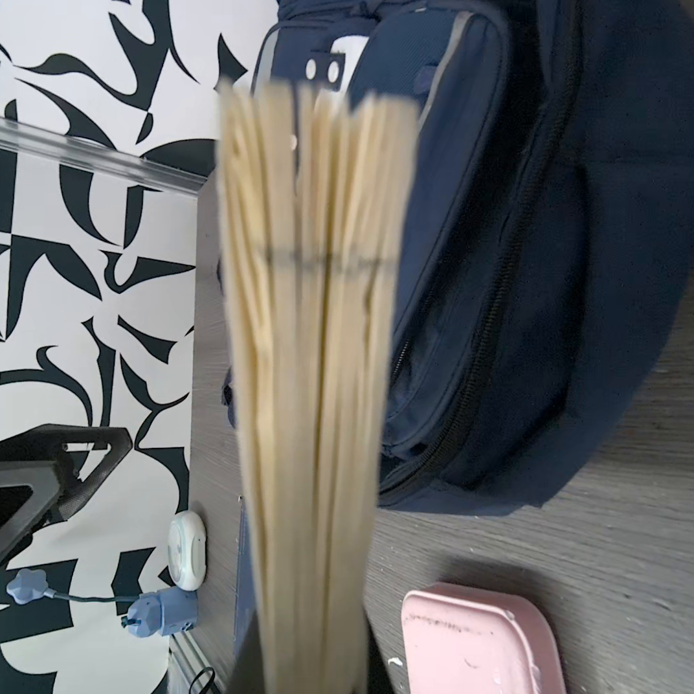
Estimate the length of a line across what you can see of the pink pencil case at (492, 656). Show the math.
Actual size ≈ 9.0 cm
Edge pixels: (406, 656), (559, 656)
Size in the image = 559 - 406 = 153 px
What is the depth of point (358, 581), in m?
0.062
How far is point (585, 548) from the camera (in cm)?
22.0
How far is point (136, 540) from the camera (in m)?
0.759
